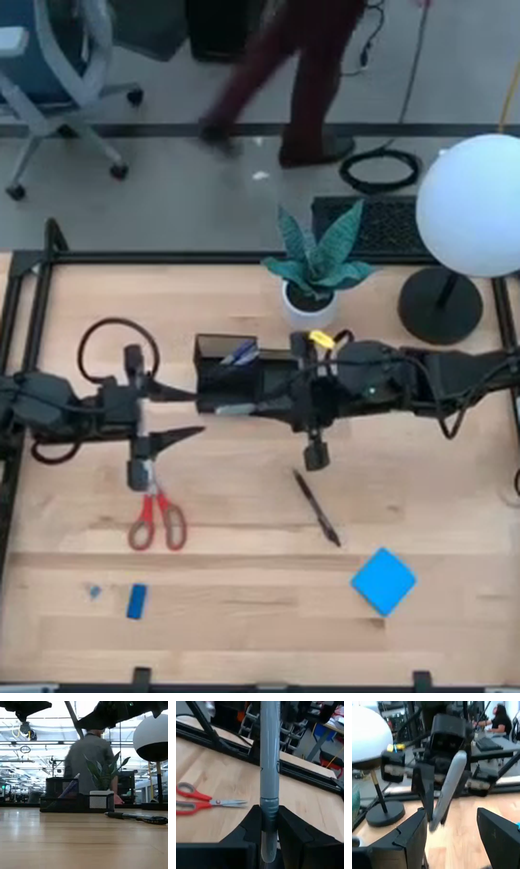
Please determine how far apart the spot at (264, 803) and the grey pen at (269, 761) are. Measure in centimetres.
3cm
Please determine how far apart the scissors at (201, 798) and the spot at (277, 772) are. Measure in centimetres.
30cm
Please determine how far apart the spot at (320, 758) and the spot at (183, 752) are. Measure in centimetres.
222cm
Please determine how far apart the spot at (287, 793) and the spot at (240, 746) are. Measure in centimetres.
24cm
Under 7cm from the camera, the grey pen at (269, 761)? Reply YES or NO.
NO
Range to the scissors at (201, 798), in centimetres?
35cm
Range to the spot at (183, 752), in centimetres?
45cm
